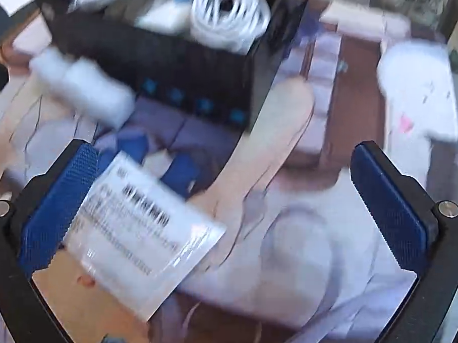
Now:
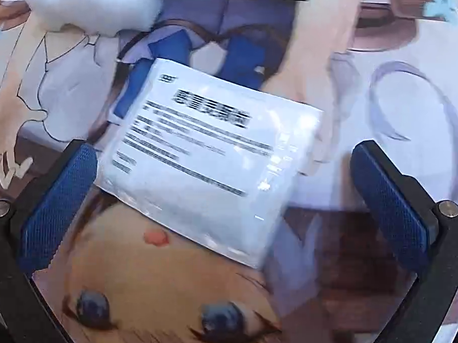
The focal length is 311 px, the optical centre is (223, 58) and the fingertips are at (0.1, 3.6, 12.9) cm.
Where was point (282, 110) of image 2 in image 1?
[196, 222]
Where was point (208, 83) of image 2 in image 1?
[149, 187]
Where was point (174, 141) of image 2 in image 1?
[112, 221]
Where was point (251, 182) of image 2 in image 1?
[157, 266]
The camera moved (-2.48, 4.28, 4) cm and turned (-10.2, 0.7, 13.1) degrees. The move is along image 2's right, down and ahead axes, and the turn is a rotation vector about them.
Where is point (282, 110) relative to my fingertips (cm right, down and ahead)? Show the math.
In image 1: (196, 222)
Lens distortion: significant, but it mostly cancels in the depth
Corrected for the turn = (196, 222) rotated by (10.2, -0.7, -13.1) degrees = (223, 159)
Shift in x = 223 − 282 = -59 px
Pixels from centre = 223 − 223 = 0 px
Depth = (focal length × move right − pixels from centre × move ahead) / shift = (311 × (-2.48) − 0 × 4) / (-59) = (-771.28 − 0) / (-59) = -771.28 / (-59) = 13.1 cm
Right of the camera = (x − centre x) × depth / focal length = (282 − 223) × 13.1 / 311 = 2.5 cm
Down from the camera = (y − centre y) × depth / focal length = (110 − 58) × 13.1 / 311 = 2.2 cm
From the fingertips = (right, down, depth) − fingertips = (2.5, 2.2, 13.1) − (0.1, 3.6, 12.9) = (2.4, -1.4, 0.2) cm
Between the fingers? maybe
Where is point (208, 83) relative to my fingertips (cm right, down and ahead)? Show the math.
In image 1: (149, 187)
Lens distortion: too large to triangulate
Depth ≈ 14.3 cm
Right of the camera = (x − centre x) × depth / focal length = (208 − 223) × 14.3 / 311 = -0.7 cm
Down from the camera = (y − centre y) × depth / focal length = (83 − 58) × 14.3 / 311 = 1.1 cm
From the fingertips = (right, down, depth) − fingertips = (-0.7, 1.1, 14.3) − (0.1, 3.6, 12.9) = (-0.8, -2.5, 1.4) cm
Between the fingers? no
